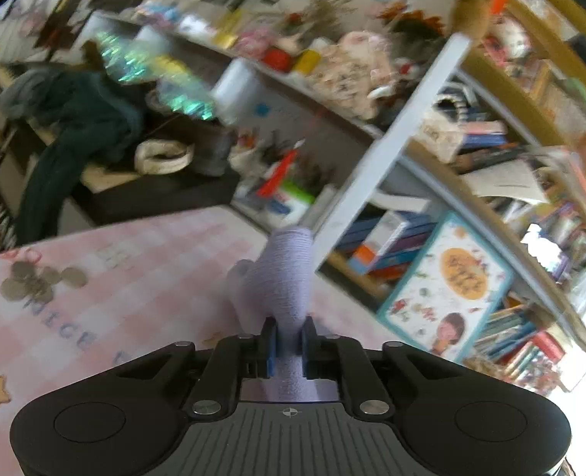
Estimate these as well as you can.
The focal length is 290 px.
Point (459,153) appears at a camera distance of 541 mm.
Straight-line distance, point (378,269) to point (266,370): 559 mm.
In the real scene, point (202,30) and point (179,84) are separated by 343 mm, point to point.
